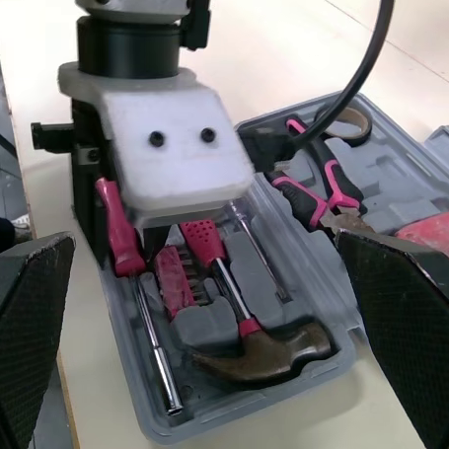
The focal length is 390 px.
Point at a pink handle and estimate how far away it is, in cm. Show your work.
Position in the image: (201, 234)
Endpoints: (189, 247), (218, 235)
Span in pixels = sqrt((218 - 189)**2 + (247 - 235)**2) = 31 px
Physical span ~ 2.1 cm
Depth = focal length * physical span / span in pixels = 390 * 2.1 / 31 = 26.4 cm
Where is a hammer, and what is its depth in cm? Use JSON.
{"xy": [268, 359], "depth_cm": 20.4}
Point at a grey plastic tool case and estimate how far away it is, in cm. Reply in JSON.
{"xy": [410, 182], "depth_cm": 27.1}
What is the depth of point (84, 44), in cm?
16.1
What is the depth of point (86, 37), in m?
0.16
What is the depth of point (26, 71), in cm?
44.9
